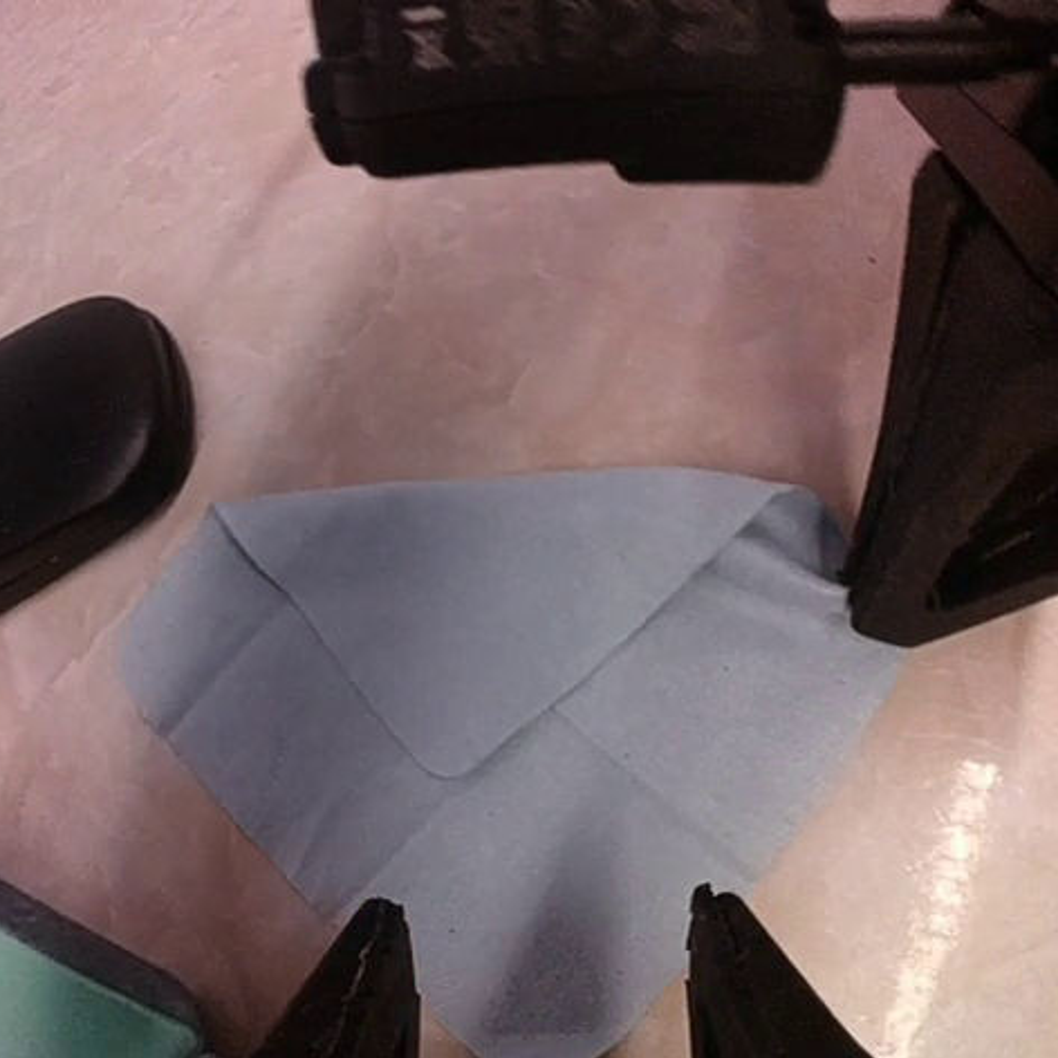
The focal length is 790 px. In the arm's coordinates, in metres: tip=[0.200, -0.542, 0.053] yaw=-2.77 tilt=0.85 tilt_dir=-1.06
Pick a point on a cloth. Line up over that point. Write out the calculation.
Cloth: pixel (516, 707)
Spot straight below the gripper: (587, 906)
Error right in the image ≈ -0.012 m
Error up in the image ≈ 0.038 m
Image right, in the arm's axes = (cos(yaw), sin(yaw)) = (cos(-2.77), sin(-2.77)) = (-0.932, -0.363)
Image up, in the arm's axes = (-sin(yaw), cos(yaw)) = (0.363, -0.932)
Move = error right * image right + error up * image up = -0.012 * (-0.932, -0.363) + 0.038 * (0.363, -0.932) = (0.025, -0.031) m
New position = tip + move = (0.200, -0.542) + (0.025, -0.031) = (0.225, -0.573) m
Length of the move = sqrt(0.025^2 + (-0.031)^2) = 0.040 m
Lined up before the move (within 0.02 m)? 0.040 >= 0.02, so no
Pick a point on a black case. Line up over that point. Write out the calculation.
Black case: pixel (52, 442)
Spot straight below the gripper: (587, 906)
Error right in the image ≈ -0.111 m
Error up in the image ≈ 0.093 m
Image right, in the arm's axes = (cos(yaw), sin(yaw)) = (cos(-2.77), sin(-2.77)) = (-0.932, -0.363)
Image up, in the arm's axes = (-sin(yaw), cos(yaw)) = (0.363, -0.932)
Move = error right * image right + error up * image up = -0.111 * (-0.932, -0.363) + 0.093 * (0.363, -0.932) = (0.137, -0.046) m
New position = tip + move = (0.200, -0.542) + (0.137, -0.046) = (0.337, -0.588) m
Length of the move = sqrt(0.137^2 + (-0.046)^2) = 0.145 m
Lined up before the move (within 0.02 m)? 0.145 >= 0.02, so no
